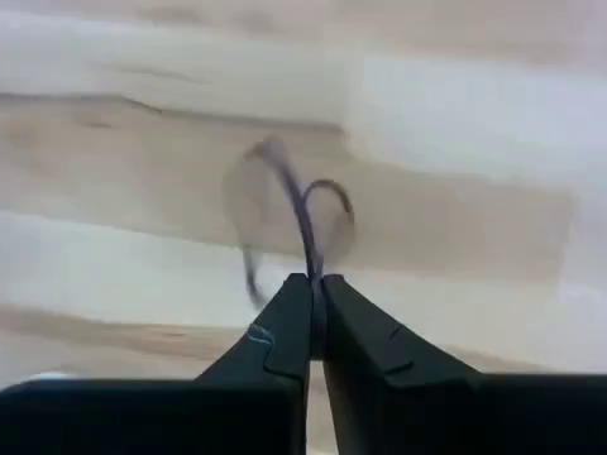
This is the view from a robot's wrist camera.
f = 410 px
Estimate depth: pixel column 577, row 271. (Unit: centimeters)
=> Around 17.0 cm
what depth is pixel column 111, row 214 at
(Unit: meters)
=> Around 0.172 m
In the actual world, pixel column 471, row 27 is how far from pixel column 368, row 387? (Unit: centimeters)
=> Around 14.7 cm
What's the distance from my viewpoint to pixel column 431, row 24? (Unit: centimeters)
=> Around 15.9 cm
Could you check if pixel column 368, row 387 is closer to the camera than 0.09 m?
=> Yes
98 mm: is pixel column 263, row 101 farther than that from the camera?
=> Yes
